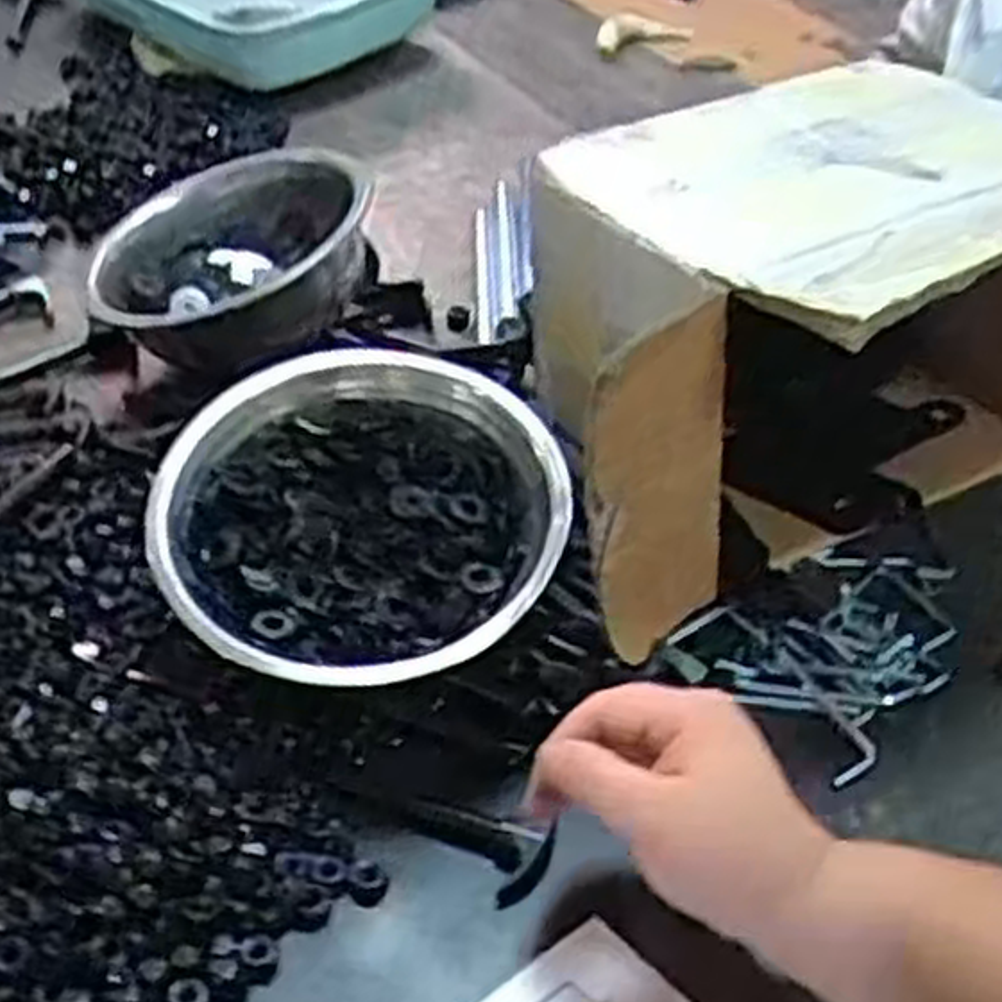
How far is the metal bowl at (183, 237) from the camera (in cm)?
86.0
